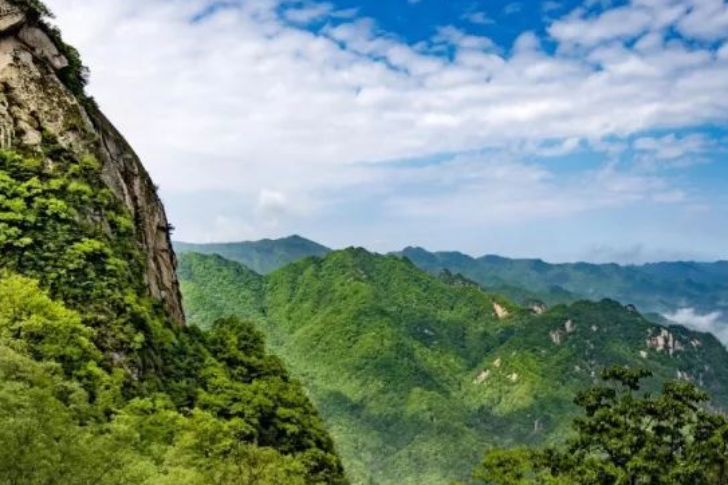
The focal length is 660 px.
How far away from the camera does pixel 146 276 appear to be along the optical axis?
5309cm

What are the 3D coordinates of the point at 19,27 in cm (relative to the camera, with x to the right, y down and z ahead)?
(-2671, -1676, 5617)

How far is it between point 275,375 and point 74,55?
32.8 m

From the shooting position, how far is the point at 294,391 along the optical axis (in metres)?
54.6

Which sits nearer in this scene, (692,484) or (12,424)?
(12,424)

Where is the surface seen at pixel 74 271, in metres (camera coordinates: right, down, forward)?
(-18.04, 1.98, 44.02)

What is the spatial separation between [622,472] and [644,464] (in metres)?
0.82

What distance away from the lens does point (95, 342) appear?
41.3m

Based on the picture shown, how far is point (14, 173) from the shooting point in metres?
47.1

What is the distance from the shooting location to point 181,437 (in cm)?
3210

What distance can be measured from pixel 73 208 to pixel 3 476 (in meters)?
32.9

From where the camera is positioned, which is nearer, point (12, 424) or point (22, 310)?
point (12, 424)

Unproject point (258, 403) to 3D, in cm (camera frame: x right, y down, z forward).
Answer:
(-765, 1221, 4989)

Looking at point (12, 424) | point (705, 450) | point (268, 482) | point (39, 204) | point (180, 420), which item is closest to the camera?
point (12, 424)

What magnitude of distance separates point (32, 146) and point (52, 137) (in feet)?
5.91

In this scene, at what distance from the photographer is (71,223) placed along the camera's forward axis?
4619 cm

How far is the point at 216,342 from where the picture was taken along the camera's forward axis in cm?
5753

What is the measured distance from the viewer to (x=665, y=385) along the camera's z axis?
76.9 ft

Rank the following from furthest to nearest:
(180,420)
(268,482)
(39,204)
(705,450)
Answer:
(39,204) > (180,420) > (268,482) > (705,450)

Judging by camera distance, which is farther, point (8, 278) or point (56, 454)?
point (8, 278)

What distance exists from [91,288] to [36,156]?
12.5m

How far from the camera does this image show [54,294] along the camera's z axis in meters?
42.5

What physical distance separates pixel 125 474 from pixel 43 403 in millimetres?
3766
